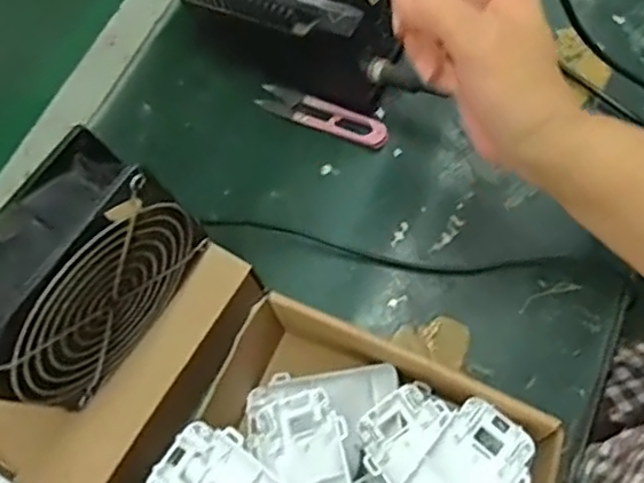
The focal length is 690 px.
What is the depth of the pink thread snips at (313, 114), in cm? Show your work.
Edge pixels: (259, 97), (387, 140)
True size ≈ 10.0 cm
Size in the image = √((387 - 259)² + (140 - 97)²) = 135 px
Depth = focal length · true size / size in the image = 690 · 10.0 / 135 = 51.1 cm
